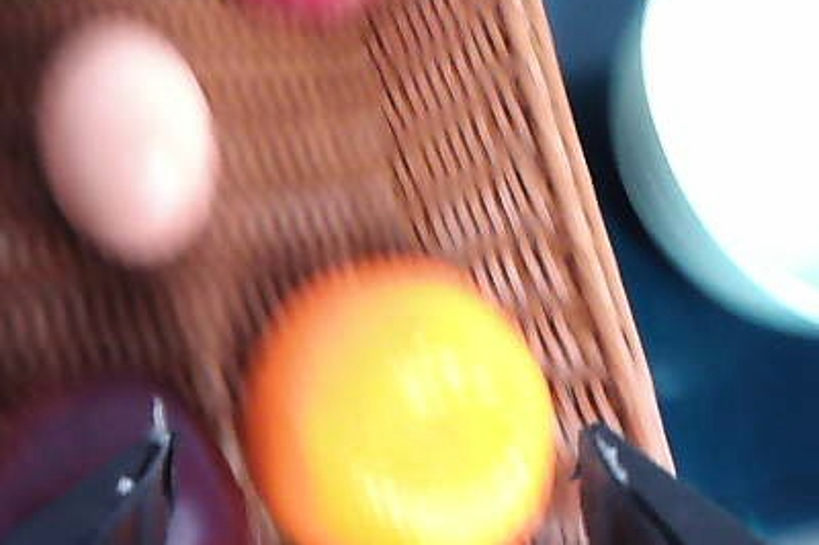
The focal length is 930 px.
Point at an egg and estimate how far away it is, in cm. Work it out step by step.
Position in the image: (130, 142)
Edge pixels: (46, 174), (211, 112)
Apparent size = sqrt((211 - 46)**2 + (174 - 112)**2) = 176 px
Real size ~ 4.5 cm
Distance from the camera = focal length * real size / apparent size = 930 * 4.5 / 176 = 23.8 cm
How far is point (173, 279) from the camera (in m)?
0.267
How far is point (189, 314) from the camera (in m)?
0.265
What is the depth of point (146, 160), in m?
0.234
